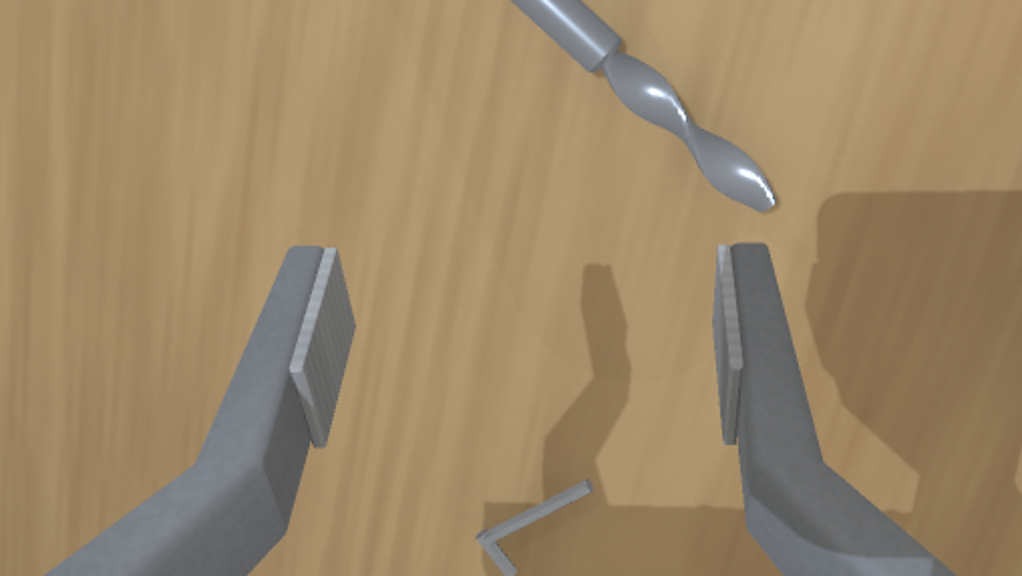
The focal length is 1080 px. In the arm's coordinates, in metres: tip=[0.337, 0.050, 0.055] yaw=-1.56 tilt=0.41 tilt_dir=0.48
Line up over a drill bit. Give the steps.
Drill bit: at (614, 63)
Where the gripper would land: (681, 47)
Offset right in the picture ~ -0.013 m
Offset up in the picture ~ -0.002 m
Picture right, in the arm's axes = (cos(yaw), sin(yaw)) = (cos(-1.56), sin(-1.56)) = (0.011, -1.000)
Picture up, in the arm's axes = (-sin(yaw), cos(yaw)) = (1.000, 0.011)
Move = offset right * picture right + offset up * picture up = -0.013 * (0.011, -1.000) + (-0.002) * (1.000, 0.011) = (-0.002, 0.013) m
New position = tip + move = (0.337, 0.050) + (-0.002, 0.013) = (0.335, 0.063) m
Distance to move = sqrt((-0.002)**2 + 0.013**2) = 0.013 m
Lined up already (within 0.02 m)? 0.013 < 0.02, so yes
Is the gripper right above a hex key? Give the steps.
Hex key: at (524, 520)
Where the gripper would land: (681, 47)
Offset right in the picture ~ -0.037 m
Offset up in the picture ~ -0.118 m
Picture right, in the arm's axes = (cos(yaw), sin(yaw)) = (cos(-1.56), sin(-1.56)) = (0.011, -1.000)
Picture up, in the arm's axes = (-sin(yaw), cos(yaw)) = (1.000, 0.011)
Move = offset right * picture right + offset up * picture up = -0.037 * (0.011, -1.000) + (-0.118) * (1.000, 0.011) = (-0.118, 0.036) m
New position = tip + move = (0.337, 0.050) + (-0.118, 0.036) = (0.219, 0.086) m
Distance to move = sqrt((-0.118)**2 + 0.036**2) = 0.123 m
Lined up (within 0.02 m)? 0.123 >= 0.02, so no
